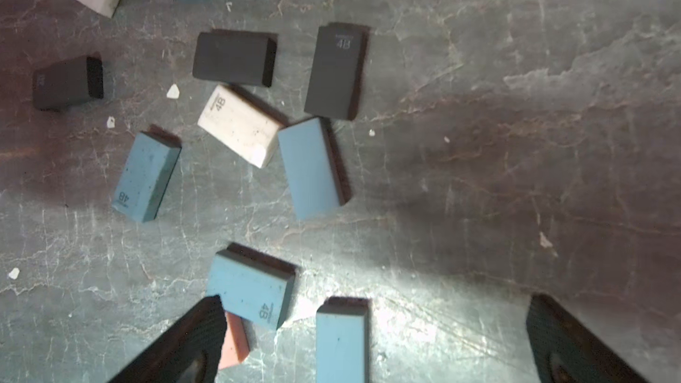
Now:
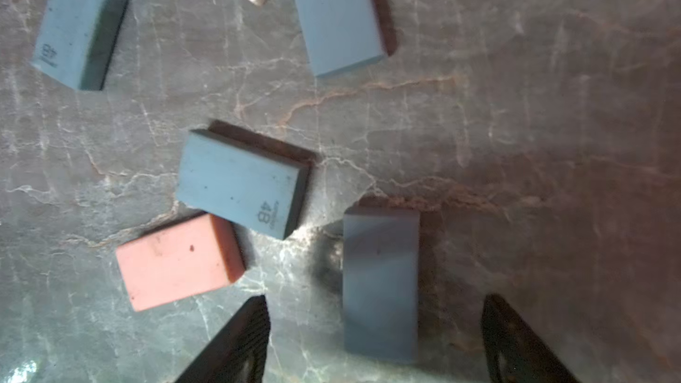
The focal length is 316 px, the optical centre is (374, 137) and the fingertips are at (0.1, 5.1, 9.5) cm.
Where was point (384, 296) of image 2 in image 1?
[343, 371]
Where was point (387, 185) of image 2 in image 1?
[346, 289]
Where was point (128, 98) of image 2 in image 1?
[173, 225]
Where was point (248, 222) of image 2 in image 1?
[253, 317]
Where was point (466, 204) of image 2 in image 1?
[398, 304]
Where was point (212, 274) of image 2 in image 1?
[227, 355]
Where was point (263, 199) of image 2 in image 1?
[263, 301]
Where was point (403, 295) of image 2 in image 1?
[356, 370]
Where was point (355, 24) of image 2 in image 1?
[322, 187]
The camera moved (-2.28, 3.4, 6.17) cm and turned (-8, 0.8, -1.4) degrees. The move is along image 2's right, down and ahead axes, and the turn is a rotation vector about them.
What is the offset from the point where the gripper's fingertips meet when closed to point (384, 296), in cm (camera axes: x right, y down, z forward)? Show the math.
Same point in image 1: (343, 371)
Lens distortion: small
Corrected for the turn = (343, 371) rotated by (8, -0.8, 1.4) degrees = (337, 308)
Parallax in x = 337 − 384 = -47 px
Pixels from centre = 337 − 374 = -37 px
Depth = (focal length × move right − pixels from centre × move ahead) ÷ parallax = (316 × (-2.28) − (-37) × 6.17) ÷ (-47) = (-720.48 − (-228.29)) ÷ (-47) = -492.19 ÷ (-47) = 10.5 cm
Right of the camera ≈ 0.3 cm
Down from the camera ≈ 4.9 cm
Offset = (right, down, depth) − fingertips = (0.3, 4.9, 10.5) − (0.1, 5.1, 9.5) = (0.2, -0.2, 1.0) cm
Between the fingers? maybe
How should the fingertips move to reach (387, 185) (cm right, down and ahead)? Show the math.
Same point in image 1: (346, 289)
Lens distortion: small, but non-square pixels can throw off triangulation
Depth by eye ≈ 11.0 cm
Right of the camera ≈ 0.5 cm
Down from the camera ≈ 1.5 cm
Offset = (right, down, depth) − fingertips = (0.5, 1.5, 11.0) − (0.1, 5.1, 9.5) = (0.4, -3.6, 1.5) cm
Between the fingers? no
